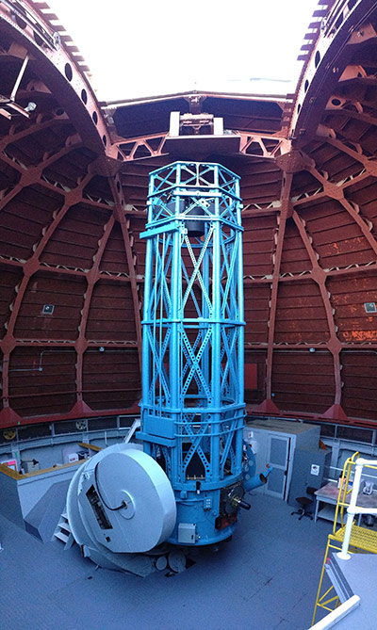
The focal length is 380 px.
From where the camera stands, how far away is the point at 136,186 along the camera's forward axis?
14.9 meters

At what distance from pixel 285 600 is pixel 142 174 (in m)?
13.6

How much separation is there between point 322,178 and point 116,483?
11759mm

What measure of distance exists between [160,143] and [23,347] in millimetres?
9726

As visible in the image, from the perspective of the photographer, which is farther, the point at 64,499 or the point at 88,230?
the point at 88,230

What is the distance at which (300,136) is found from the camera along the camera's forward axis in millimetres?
11477

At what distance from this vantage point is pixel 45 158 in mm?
12562

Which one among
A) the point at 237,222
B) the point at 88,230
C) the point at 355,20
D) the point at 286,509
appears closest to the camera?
the point at 355,20

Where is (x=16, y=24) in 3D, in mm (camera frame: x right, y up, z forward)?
(-3610, 6113, 7934)

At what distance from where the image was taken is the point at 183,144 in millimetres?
12250

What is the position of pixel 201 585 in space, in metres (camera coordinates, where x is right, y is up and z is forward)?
(0.29, -6.16, 8.60)

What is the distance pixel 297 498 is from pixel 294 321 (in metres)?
7.14

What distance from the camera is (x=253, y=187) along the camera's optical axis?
14727 millimetres

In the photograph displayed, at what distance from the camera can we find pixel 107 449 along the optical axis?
9.62 metres

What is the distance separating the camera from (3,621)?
7395mm

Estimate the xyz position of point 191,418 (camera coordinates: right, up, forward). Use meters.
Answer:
(0.08, -2.56, 9.34)

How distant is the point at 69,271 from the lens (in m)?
15.7

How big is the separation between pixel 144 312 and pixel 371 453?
11281 mm

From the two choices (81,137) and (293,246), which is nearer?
(81,137)

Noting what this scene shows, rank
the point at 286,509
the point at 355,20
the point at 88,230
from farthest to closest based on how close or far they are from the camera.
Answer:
the point at 88,230, the point at 286,509, the point at 355,20

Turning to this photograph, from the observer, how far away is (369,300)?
14.5m

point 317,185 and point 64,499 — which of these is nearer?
point 64,499

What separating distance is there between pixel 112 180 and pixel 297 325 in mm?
9642
